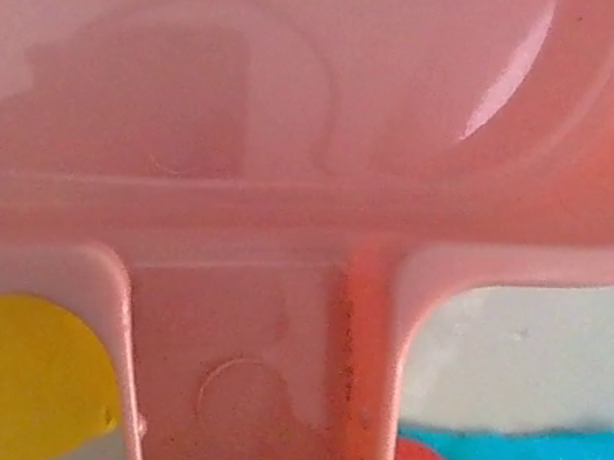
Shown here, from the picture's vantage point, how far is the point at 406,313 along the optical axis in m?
0.058

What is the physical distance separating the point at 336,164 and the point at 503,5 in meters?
0.034

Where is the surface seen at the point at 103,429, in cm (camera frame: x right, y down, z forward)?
(-3.3, 3.3, 10.1)

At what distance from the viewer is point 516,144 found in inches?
3.72

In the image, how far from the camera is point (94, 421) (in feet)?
0.329

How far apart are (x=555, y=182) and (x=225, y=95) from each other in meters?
0.045

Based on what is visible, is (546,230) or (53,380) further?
(53,380)

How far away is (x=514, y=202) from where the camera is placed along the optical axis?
0.082 meters

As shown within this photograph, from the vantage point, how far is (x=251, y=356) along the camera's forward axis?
6.0cm

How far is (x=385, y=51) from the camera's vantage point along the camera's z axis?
0.095 m

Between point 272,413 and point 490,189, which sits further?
point 490,189

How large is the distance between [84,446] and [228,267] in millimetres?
60

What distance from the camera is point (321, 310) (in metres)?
0.061

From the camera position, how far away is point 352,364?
0.061 meters

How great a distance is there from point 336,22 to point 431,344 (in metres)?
0.055

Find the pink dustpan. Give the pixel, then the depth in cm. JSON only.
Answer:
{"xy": [208, 61], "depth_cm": 9.0}

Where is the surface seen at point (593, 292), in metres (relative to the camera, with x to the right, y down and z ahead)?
(0.049, 0.011, 0.116)
